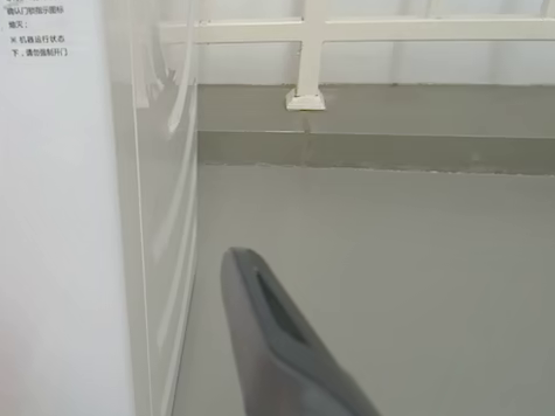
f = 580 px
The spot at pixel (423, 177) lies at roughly 120.5 centimeters from the camera.
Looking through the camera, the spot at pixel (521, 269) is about 97.7 centimeters away.
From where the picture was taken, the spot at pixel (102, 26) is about 26.9 centimeters away.
